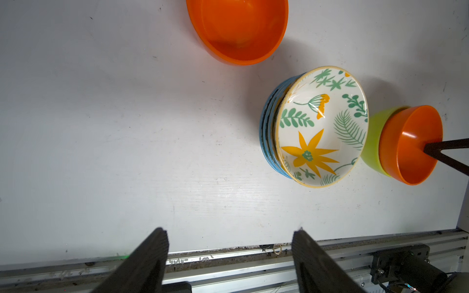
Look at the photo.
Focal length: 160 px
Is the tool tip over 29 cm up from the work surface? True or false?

false

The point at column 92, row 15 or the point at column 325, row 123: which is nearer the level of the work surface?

the point at column 92, row 15

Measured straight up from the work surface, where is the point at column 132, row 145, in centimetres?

0 cm

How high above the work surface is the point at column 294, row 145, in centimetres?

5 cm

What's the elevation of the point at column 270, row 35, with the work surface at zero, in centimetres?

4 cm

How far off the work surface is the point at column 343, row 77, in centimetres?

9 cm

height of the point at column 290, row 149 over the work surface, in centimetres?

5 cm

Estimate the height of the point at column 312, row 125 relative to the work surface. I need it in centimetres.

5 cm

